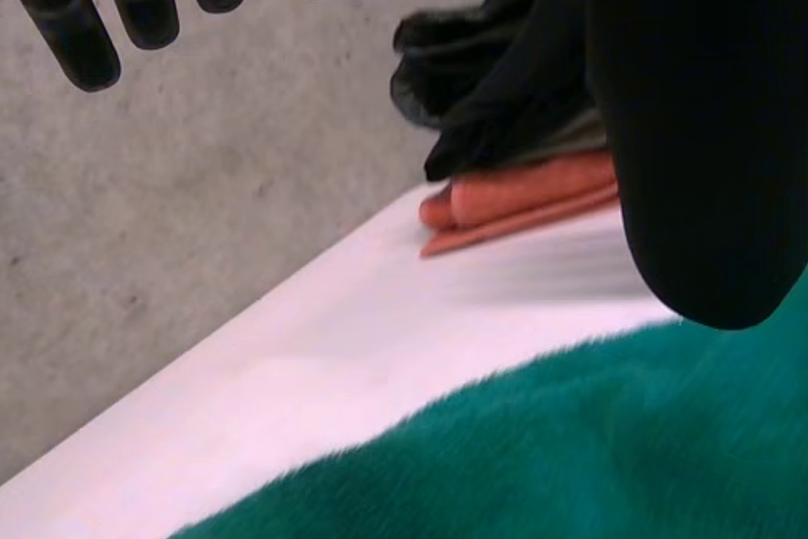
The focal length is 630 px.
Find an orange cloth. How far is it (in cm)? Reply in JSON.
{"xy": [484, 206], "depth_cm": 49.6}
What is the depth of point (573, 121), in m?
0.454
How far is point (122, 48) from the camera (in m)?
0.678
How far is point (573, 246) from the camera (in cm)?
42.2
